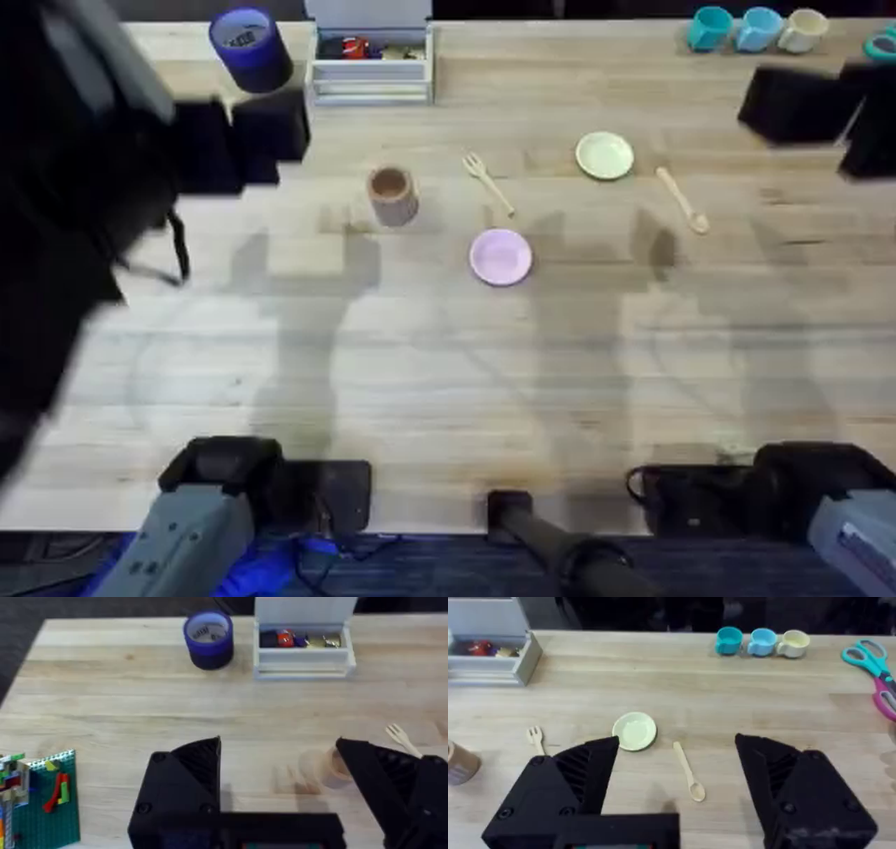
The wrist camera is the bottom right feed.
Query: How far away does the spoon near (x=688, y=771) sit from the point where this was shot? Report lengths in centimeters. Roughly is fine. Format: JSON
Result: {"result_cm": 43}
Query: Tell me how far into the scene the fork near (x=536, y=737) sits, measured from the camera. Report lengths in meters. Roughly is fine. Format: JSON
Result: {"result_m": 0.47}
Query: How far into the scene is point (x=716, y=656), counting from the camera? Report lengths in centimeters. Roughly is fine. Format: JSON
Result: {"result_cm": 58}
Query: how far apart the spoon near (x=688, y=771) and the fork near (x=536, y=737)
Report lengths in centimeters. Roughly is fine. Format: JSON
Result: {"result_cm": 29}
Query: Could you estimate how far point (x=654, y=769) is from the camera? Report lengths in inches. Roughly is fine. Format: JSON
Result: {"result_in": 17}
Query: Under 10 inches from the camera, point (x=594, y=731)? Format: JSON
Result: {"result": false}
